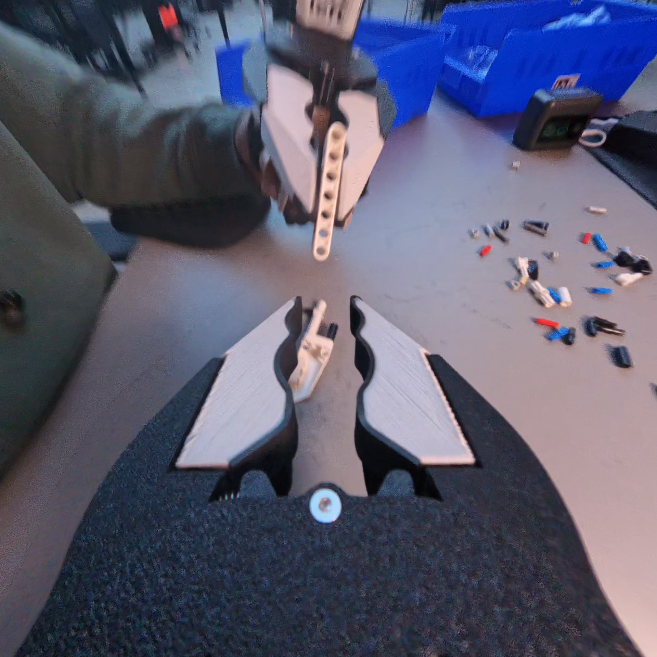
(1) Now find how far pixel (626,543) is from pixel (205,239).
1. 17.5 cm 2. 38.5 cm 3. 25.9 cm
Solution: 2
(2) How far does the camera sit from pixel (547,97)?
1. 51.3 cm 2. 24.0 cm 3. 35.1 cm
Solution: 3
(3) Find which of pixel (273,208) and pixel (205,239) lies farther from the camera.
1. pixel (273,208) 2. pixel (205,239)
Solution: 1
(4) how far away is pixel (66,397) from the camera in this shot
1. 4.7 cm 2. 42.6 cm 3. 20.5 cm 4. 9.8 cm
Solution: 3
(5) Find the depth of pixel (626,543).
1. 9.2 cm 2. 14.9 cm
Solution: 2
